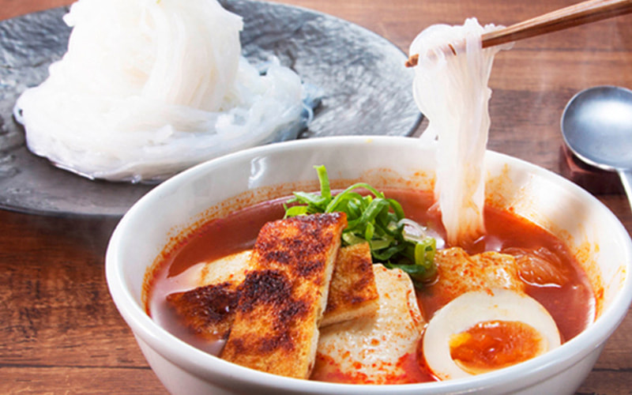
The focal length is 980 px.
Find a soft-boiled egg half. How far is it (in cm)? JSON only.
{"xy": [487, 332], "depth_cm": 33.7}
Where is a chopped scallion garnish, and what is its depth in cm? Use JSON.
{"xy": [372, 226], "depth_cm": 37.4}
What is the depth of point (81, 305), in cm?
40.5
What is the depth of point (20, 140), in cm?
51.8
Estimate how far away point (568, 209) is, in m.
0.38
